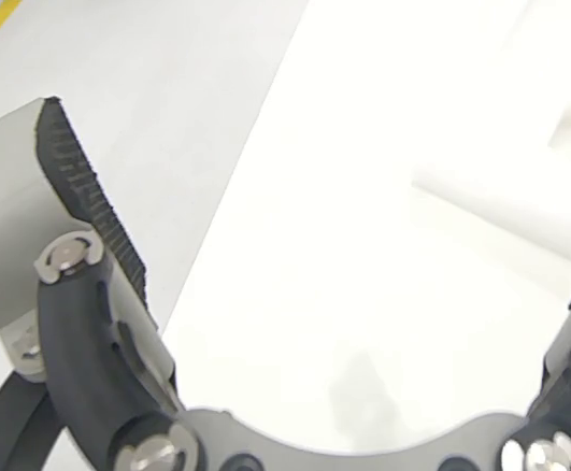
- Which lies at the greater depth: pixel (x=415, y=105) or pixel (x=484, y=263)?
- pixel (x=415, y=105)
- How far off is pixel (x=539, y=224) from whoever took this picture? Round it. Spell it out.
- twenty-eight centimetres
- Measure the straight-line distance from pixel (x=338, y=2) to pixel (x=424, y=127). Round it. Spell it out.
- sixteen centimetres
